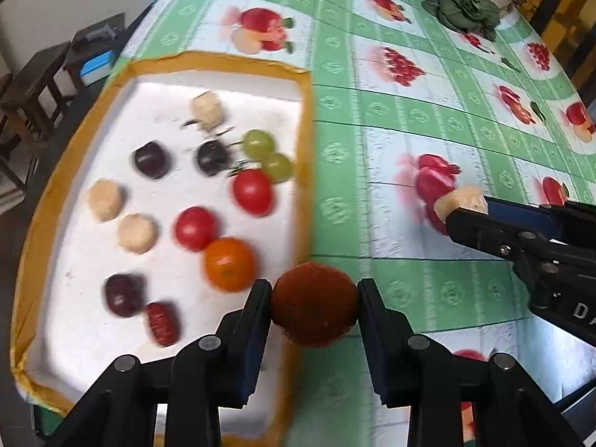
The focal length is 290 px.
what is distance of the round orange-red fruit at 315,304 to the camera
10.3 centimeters
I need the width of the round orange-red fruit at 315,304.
3.4 centimeters
